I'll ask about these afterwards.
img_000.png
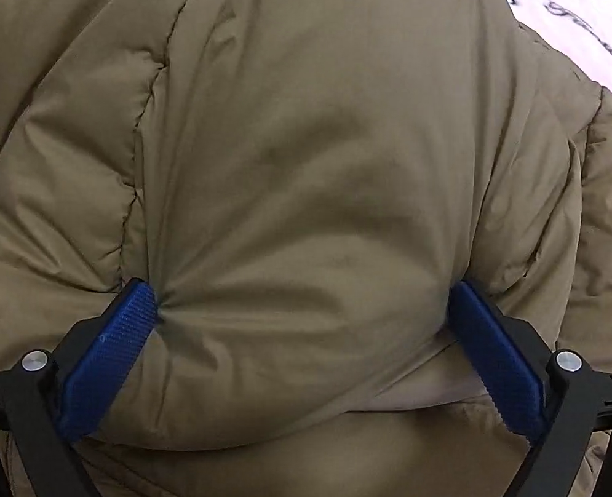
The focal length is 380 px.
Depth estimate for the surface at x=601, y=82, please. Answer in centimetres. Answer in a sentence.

The distance from the camera to the surface at x=601, y=82 is 25.9 centimetres.

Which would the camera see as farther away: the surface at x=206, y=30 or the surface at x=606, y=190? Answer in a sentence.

As for the surface at x=206, y=30 and the surface at x=606, y=190, the farther away is the surface at x=606, y=190.

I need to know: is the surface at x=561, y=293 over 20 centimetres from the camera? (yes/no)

no

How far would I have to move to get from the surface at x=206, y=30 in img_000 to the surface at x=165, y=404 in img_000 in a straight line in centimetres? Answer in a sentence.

The surface at x=206, y=30 in img_000 and the surface at x=165, y=404 in img_000 sit about 10.7 centimetres from each other.

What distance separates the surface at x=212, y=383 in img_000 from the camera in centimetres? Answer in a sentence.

The estimated depth of the surface at x=212, y=383 in img_000 from the camera is 9.4 centimetres.

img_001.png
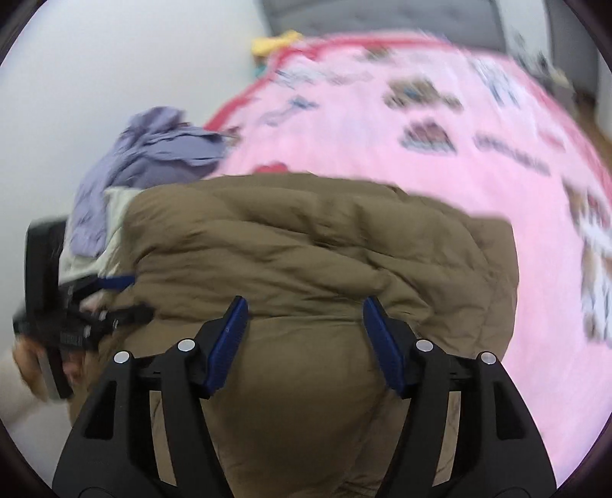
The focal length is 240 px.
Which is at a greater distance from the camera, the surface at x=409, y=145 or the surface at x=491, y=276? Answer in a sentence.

Of the surface at x=409, y=145 and the surface at x=491, y=276, the more distant from the viewpoint is the surface at x=409, y=145.

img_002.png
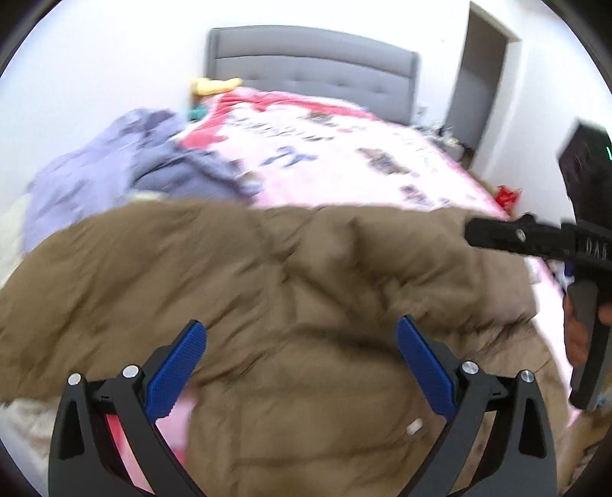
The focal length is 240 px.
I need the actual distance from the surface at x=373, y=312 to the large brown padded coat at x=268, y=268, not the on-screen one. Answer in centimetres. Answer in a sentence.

The distance of the surface at x=373, y=312 from the large brown padded coat at x=268, y=268 is about 12.3 centimetres.

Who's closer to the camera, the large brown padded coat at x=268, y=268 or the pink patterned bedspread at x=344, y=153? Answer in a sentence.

Of the large brown padded coat at x=268, y=268 and the pink patterned bedspread at x=344, y=153, the camera is closer to the large brown padded coat.

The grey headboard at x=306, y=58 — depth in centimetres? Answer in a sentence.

The scene depth at the grey headboard at x=306, y=58 is 115.4 centimetres.

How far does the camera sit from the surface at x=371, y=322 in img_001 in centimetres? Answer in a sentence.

The distance between the lens and the surface at x=371, y=322 in img_001 is 10.4 centimetres.

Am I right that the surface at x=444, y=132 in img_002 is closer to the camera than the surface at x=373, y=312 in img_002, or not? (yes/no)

no

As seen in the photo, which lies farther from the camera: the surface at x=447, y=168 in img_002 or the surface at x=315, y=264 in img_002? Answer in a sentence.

Comparing the surface at x=447, y=168 in img_002 with the surface at x=315, y=264 in img_002, the object at greater depth is the surface at x=447, y=168 in img_002.

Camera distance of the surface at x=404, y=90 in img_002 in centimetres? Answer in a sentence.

The distance between the camera and the surface at x=404, y=90 in img_002 comes out to 130.7 centimetres.

